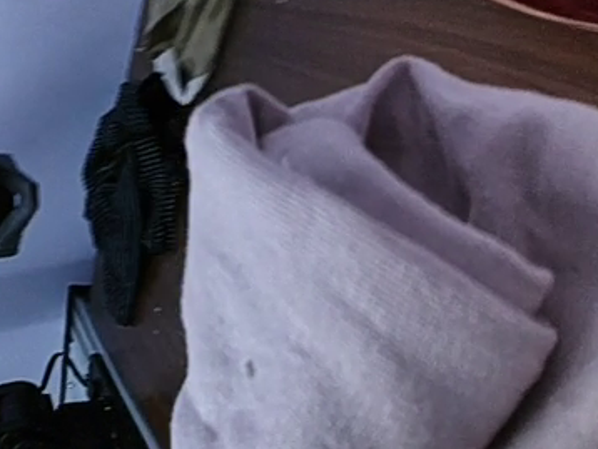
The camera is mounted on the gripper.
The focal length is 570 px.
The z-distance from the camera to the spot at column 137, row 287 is 535mm.
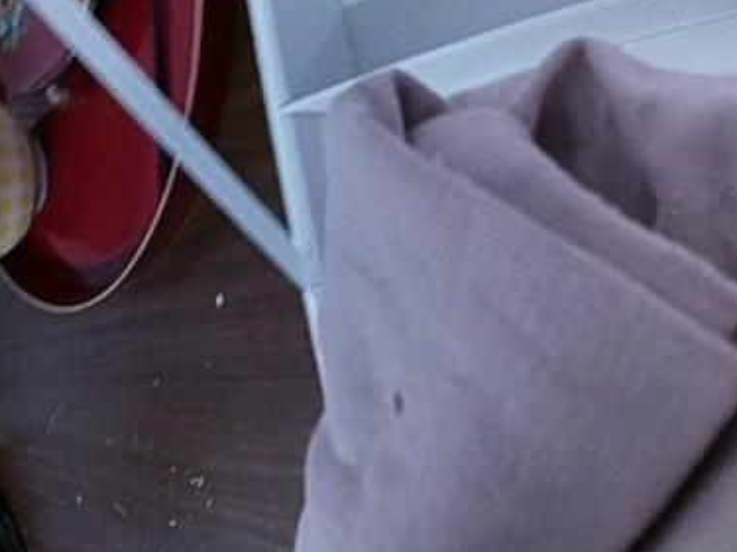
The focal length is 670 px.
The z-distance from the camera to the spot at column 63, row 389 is 424mm.
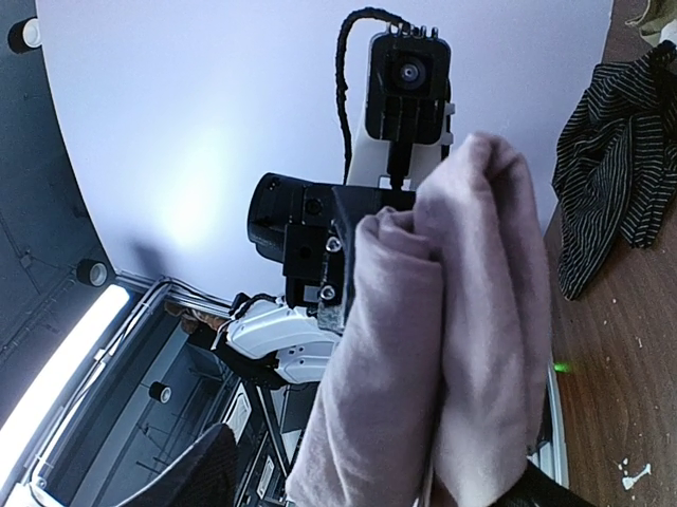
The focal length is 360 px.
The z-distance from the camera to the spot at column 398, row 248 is 75mm.
